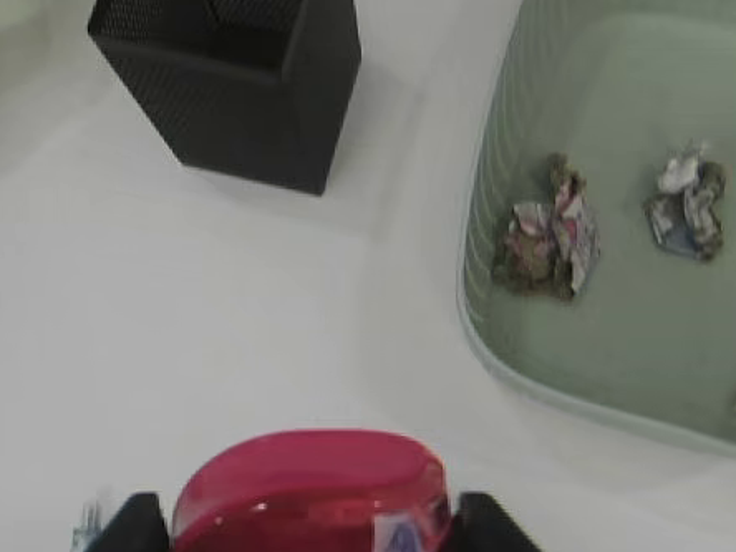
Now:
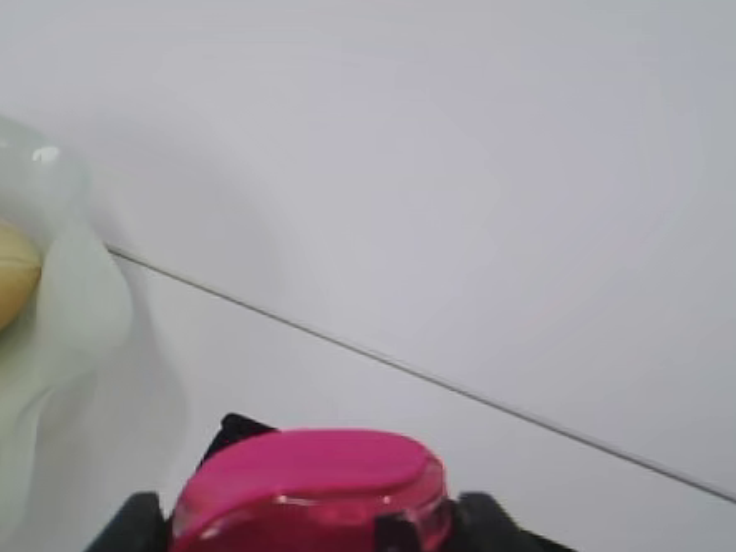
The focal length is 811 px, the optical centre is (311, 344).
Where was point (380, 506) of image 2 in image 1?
moved
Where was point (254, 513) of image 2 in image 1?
moved
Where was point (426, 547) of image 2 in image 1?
moved
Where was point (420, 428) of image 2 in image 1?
out of view
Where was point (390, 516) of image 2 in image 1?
moved
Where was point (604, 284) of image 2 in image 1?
out of view
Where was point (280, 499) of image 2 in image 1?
moved
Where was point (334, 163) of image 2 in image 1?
out of view
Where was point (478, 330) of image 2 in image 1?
out of view
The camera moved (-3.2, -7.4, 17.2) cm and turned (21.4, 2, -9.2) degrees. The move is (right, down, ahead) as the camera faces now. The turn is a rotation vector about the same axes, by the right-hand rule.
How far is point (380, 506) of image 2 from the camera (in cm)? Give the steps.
Same point in image 1: it moved, so can't triangulate
Depth by eye ≈ 10.4 cm
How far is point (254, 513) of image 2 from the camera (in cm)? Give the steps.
Same point in image 1: it moved, so can't triangulate
Depth by eye ≈ 10.4 cm
